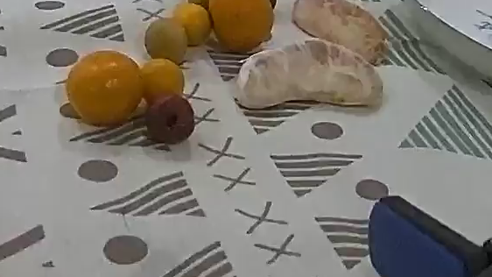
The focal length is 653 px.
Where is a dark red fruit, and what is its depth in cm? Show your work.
Location: (169, 117)
Edge pixels: (145, 131), (194, 110)
Size in pixels = sqrt((194 - 145)^2 + (131 - 110)^2) = 53 px
Physical size: about 2.6 cm
Distance from the camera = focal length * physical size / size in pixels = 653 * 2.6 / 53 = 32.0 cm
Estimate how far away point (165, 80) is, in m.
0.338
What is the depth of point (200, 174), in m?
0.306
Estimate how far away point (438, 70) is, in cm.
39.5
